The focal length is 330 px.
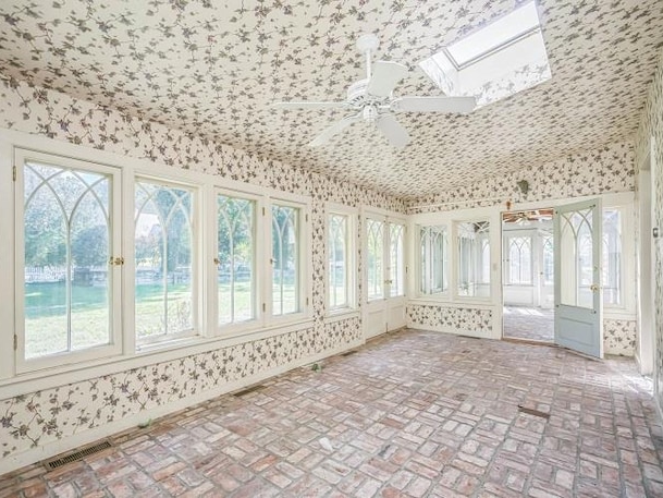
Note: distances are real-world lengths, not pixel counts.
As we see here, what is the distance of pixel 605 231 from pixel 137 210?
640 centimetres

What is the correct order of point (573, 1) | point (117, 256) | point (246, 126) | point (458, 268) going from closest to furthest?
point (573, 1)
point (117, 256)
point (246, 126)
point (458, 268)

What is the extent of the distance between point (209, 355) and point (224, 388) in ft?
1.33

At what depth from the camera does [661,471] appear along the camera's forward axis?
2.20 metres

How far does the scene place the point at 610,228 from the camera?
5.22 metres

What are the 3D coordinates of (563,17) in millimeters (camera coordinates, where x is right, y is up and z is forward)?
(1614, 1609, 2366)

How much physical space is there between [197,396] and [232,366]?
44 cm

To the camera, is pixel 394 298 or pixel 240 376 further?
pixel 394 298

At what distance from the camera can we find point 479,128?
12.7ft

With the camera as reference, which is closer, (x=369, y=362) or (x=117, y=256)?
(x=117, y=256)

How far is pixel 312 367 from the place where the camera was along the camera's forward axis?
13.8 ft

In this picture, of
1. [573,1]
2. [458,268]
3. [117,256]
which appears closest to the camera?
[573,1]

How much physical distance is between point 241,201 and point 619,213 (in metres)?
5.40

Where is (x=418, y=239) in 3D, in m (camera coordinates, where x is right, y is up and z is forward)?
(1.72, 0.20, 6.66)

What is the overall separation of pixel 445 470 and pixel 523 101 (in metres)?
3.40

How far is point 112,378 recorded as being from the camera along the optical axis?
261 cm

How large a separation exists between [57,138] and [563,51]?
394cm

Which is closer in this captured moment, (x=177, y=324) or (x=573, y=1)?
(x=573, y=1)

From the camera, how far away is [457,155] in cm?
464

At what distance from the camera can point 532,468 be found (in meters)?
2.23

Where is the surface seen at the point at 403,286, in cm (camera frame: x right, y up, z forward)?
(140, -72, 656)

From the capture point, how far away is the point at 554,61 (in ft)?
9.36

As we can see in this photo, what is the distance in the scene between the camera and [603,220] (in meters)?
5.21
